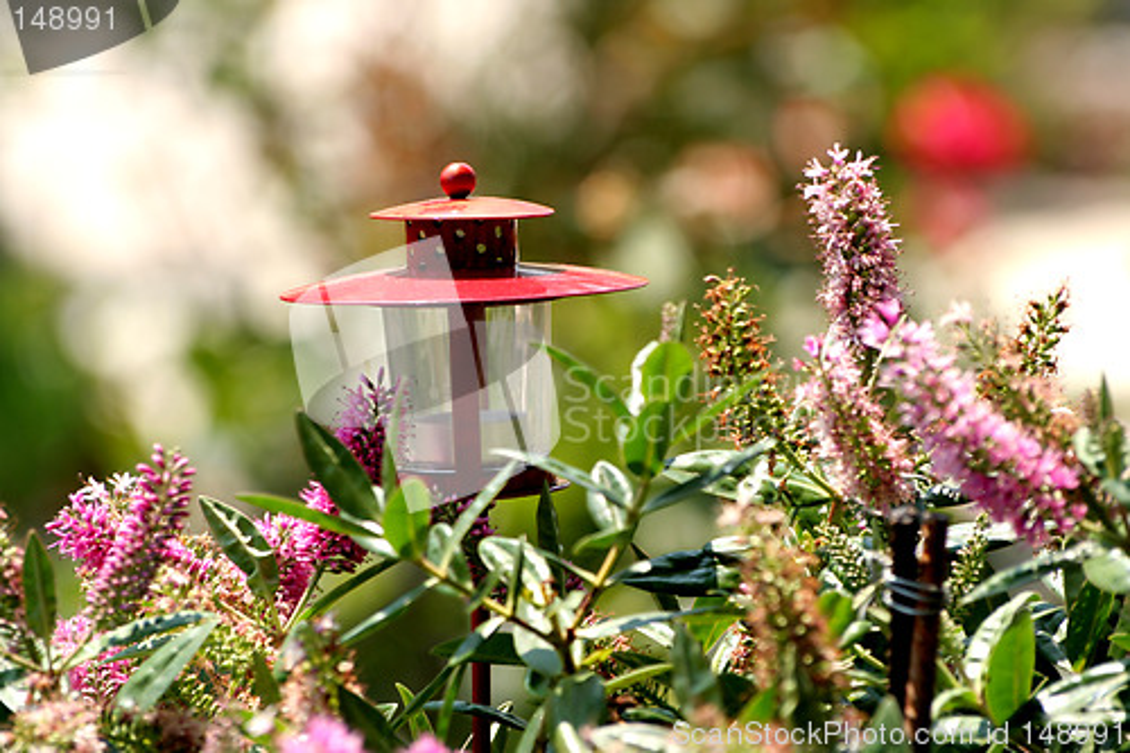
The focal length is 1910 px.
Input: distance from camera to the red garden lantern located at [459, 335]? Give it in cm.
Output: ~69.6cm
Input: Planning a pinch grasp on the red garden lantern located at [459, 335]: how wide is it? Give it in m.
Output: ~0.119m
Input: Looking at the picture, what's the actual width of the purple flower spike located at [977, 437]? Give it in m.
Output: ~0.024m
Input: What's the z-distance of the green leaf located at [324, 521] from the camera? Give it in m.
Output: ~0.546m
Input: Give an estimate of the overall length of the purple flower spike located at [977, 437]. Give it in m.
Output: ~0.072m
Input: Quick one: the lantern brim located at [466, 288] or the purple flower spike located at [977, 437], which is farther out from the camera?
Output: the lantern brim
